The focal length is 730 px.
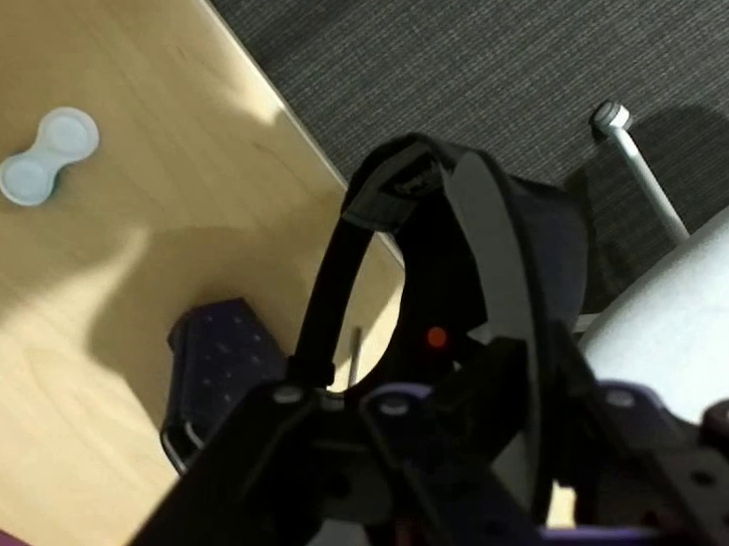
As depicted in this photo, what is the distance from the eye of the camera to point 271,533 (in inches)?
3.69

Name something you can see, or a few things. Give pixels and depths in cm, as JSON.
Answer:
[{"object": "tan desk", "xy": [8, 289], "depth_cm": 46.7}, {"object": "cap", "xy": [493, 229], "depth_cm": 18.0}]

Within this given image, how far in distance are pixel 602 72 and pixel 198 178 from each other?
0.936 metres

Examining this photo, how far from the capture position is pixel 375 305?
48.6cm

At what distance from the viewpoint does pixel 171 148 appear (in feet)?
1.461

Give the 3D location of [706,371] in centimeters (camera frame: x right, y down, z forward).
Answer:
(40.7, 11.7, 85.2)

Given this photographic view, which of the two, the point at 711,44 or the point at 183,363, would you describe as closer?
the point at 183,363

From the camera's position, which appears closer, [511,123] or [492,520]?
[492,520]

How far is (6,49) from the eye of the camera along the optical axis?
42.2 centimetres

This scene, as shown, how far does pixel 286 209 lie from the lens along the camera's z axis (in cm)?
46.1

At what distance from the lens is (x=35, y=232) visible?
1.497 ft

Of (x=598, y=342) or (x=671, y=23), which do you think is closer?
(x=598, y=342)

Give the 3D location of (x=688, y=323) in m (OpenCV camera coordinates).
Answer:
(0.376, 0.059, 0.834)

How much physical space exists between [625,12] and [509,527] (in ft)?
4.063

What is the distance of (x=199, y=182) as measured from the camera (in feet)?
1.484

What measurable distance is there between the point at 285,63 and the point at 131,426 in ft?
2.636

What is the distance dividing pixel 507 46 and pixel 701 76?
1.105ft

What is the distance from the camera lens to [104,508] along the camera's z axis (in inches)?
20.61
